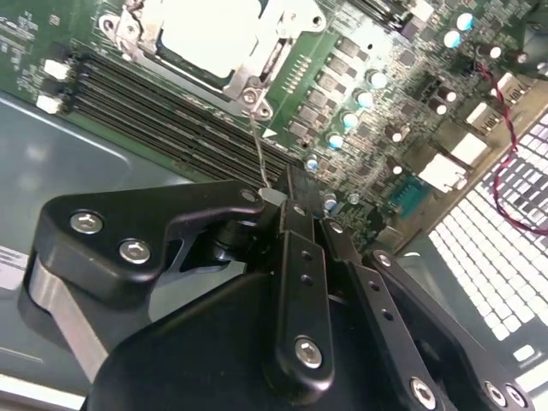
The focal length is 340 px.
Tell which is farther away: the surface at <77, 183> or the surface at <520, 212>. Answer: the surface at <77, 183>
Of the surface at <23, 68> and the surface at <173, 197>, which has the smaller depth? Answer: the surface at <173, 197>
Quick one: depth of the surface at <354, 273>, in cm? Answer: roughly 9.6 cm
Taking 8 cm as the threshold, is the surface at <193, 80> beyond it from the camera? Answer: yep
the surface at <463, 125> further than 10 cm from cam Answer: yep
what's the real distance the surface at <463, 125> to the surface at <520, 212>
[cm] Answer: roughly 6.1 cm
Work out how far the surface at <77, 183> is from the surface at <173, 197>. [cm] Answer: roughly 16.0 cm
